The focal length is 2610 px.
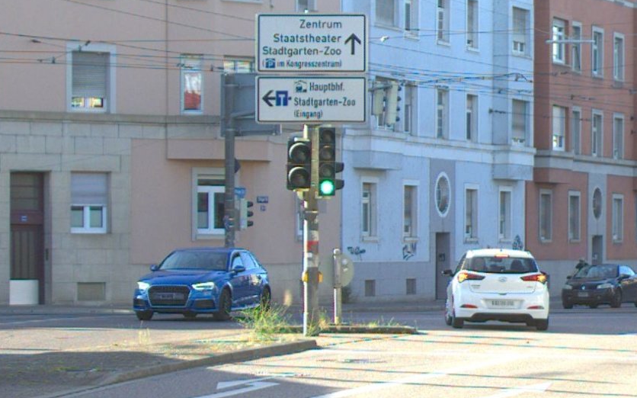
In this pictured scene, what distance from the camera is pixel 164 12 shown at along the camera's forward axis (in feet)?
245

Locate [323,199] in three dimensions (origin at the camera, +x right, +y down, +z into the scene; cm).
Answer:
(14, 2, 7913)

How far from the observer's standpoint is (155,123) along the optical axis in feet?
244

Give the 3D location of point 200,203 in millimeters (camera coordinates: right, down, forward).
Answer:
(-3385, 146, 75029)

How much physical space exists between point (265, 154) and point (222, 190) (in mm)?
1762

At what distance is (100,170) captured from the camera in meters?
73.5

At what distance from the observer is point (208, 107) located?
7493 cm

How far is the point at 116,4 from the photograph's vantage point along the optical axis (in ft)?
242

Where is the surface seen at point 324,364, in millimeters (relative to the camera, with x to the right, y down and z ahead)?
(65, 1928, 30730)

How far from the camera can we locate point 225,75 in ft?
246

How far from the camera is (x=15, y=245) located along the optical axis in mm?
71913

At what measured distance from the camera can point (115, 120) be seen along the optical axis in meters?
73.7

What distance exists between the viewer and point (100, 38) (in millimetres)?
73335
